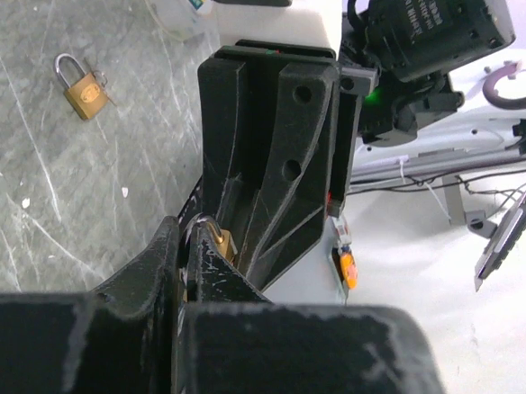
**What depth would a depth sensor at the camera report for the brass padlock at pixel [86, 96]?
A: 55.5cm
B: 35.3cm**
B

**Estimate the actual length of the brass padlock at pixel [86, 96].
A: 11.2cm
B: 20.5cm
C: 6.1cm
D: 3.4cm**
C

